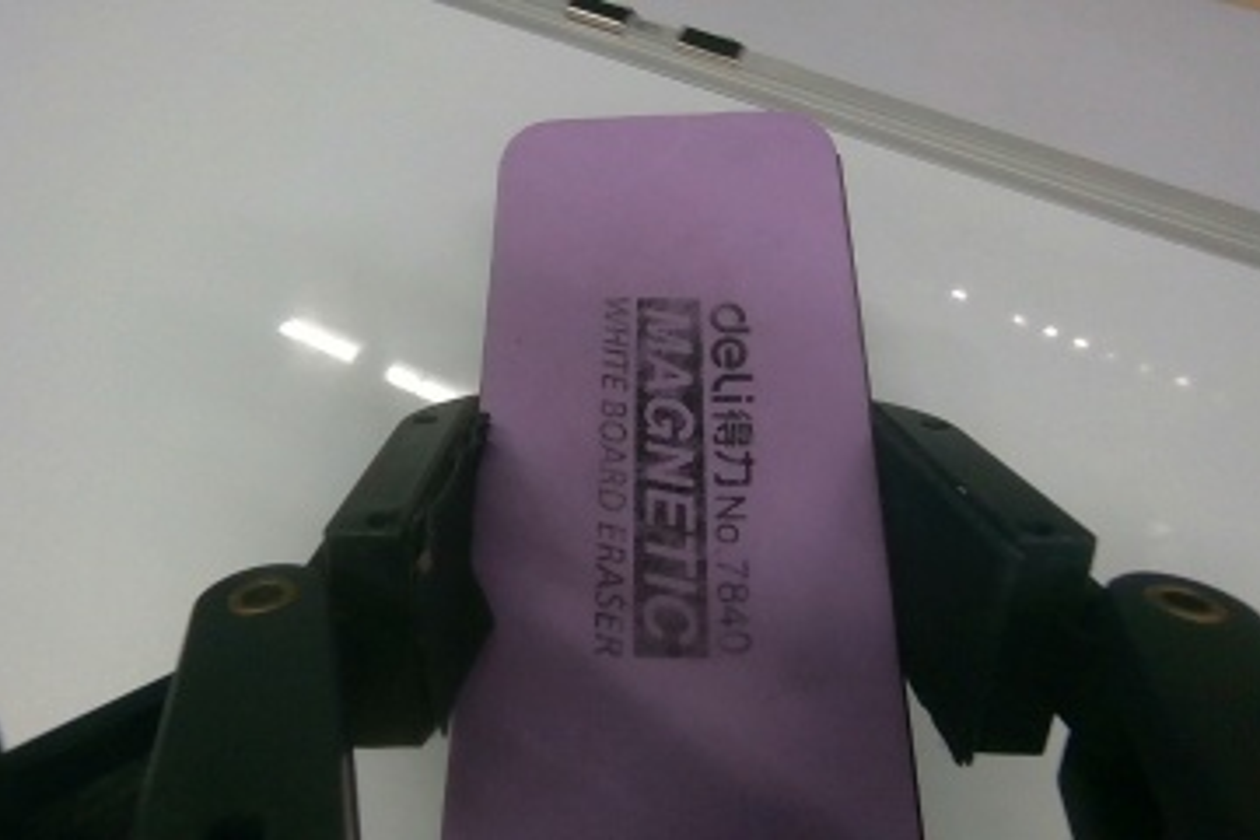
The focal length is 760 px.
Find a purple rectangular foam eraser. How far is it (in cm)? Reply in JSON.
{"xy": [680, 708], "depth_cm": 7.6}
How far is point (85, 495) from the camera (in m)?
0.153
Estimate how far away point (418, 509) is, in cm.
7.1
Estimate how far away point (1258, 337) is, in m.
0.177
